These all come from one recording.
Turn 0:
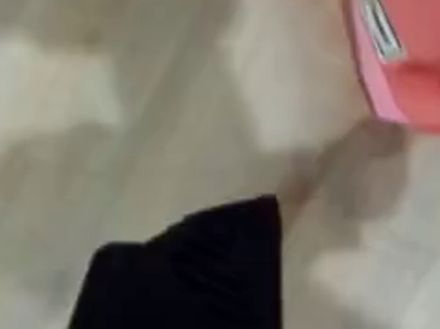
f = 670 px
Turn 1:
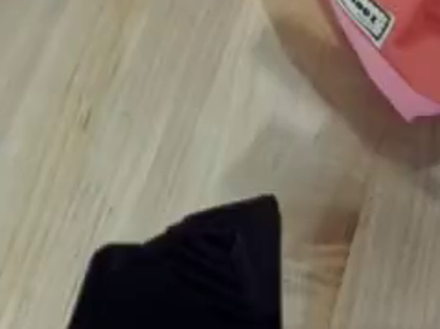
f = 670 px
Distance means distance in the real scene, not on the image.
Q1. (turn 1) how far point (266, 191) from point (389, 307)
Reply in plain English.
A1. Around 8.0 cm.

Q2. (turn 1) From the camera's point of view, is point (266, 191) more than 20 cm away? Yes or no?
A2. yes

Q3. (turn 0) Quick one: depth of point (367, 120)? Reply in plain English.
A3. Estimated at 37.9 cm.

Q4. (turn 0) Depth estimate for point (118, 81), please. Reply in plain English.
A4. It's about 35.7 cm away.

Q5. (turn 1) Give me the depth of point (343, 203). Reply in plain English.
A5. About 32.2 cm.

